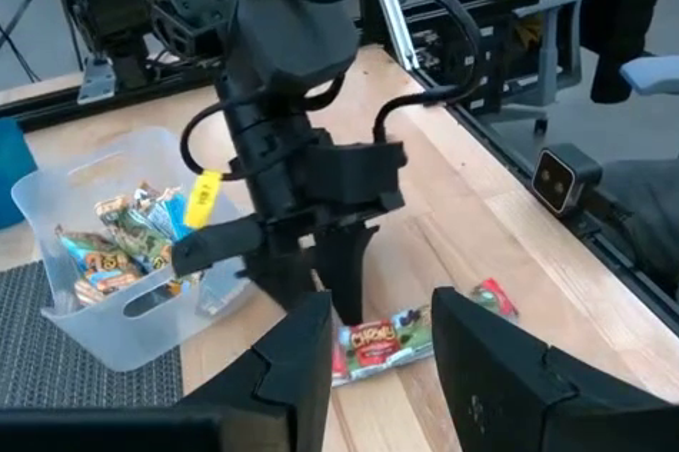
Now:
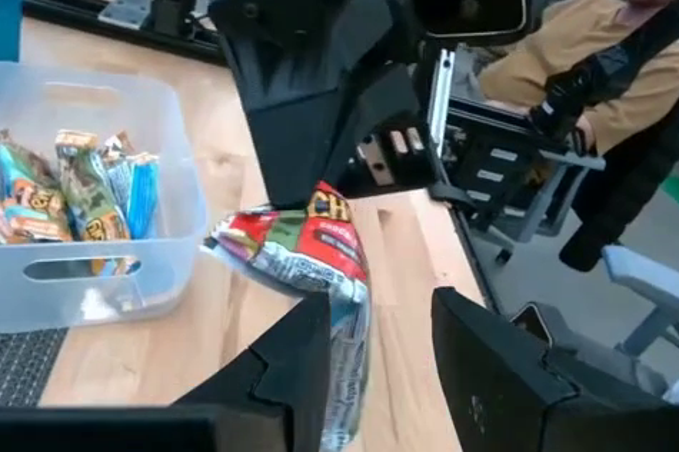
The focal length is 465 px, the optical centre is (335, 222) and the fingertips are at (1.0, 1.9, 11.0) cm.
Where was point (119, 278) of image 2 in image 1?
[196, 290]
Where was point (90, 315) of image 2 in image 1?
[189, 328]
